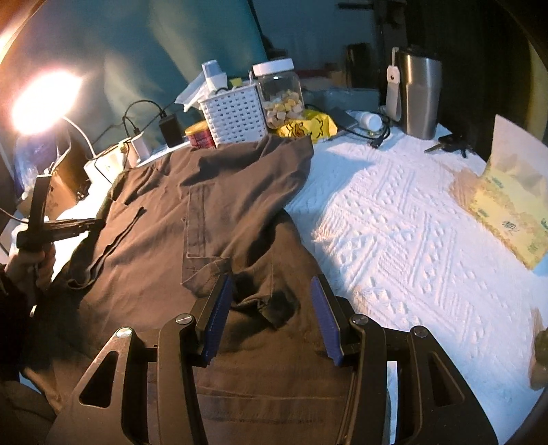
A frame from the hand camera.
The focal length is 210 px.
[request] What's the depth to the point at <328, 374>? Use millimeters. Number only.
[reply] 108
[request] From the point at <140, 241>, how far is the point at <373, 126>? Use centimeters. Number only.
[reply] 39.6
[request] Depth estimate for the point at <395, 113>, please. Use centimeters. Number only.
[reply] 28.7
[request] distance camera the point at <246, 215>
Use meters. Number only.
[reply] 0.220
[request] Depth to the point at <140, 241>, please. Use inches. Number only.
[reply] 9.2
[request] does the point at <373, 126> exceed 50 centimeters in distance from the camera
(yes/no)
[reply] No
